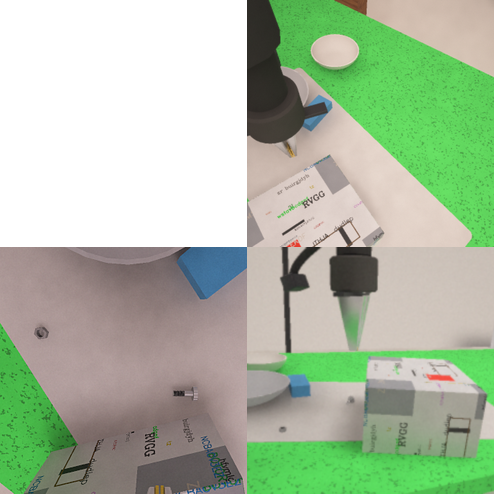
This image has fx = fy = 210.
distance camera the bolt at pixel (187,393)
Use inches. 7.9 inches
Measure point (131,489) to the box at pixel (113,489), straight line. Use inches. 0.6 inches
Please identify which of the nut at pixel (38,334) and the box at pixel (113,489) is nearest the camera. The box
Quick check: how far is the nut at pixel (38,334) from the block at pixel (233,248) in inches? 6.8 inches
